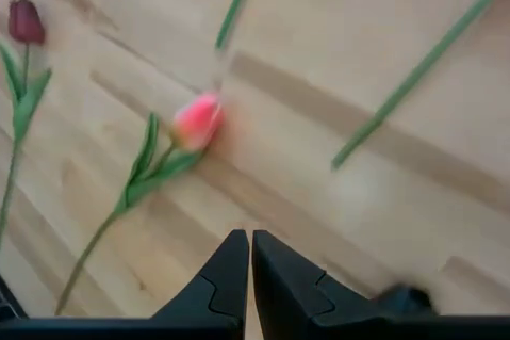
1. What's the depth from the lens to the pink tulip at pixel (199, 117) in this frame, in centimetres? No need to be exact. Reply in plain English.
The pink tulip at pixel (199, 117) has a depth from the camera of 24 centimetres.
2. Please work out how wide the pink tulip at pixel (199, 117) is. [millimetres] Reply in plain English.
Measured across, the pink tulip at pixel (199, 117) comes to 28 millimetres.
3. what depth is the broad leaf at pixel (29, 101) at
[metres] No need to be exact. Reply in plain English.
The range from the camera to the broad leaf at pixel (29, 101) is 0.41 metres.
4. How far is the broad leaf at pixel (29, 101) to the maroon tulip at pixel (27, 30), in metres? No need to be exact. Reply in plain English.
The distance from the broad leaf at pixel (29, 101) to the maroon tulip at pixel (27, 30) is 0.08 metres.
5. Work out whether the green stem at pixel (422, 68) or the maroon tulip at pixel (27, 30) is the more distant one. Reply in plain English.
Comparing how far the green stem at pixel (422, 68) and the maroon tulip at pixel (27, 30) are from the camera, the farther is the maroon tulip.
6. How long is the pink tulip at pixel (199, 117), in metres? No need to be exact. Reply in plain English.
The length of the pink tulip at pixel (199, 117) is about 0.04 metres.
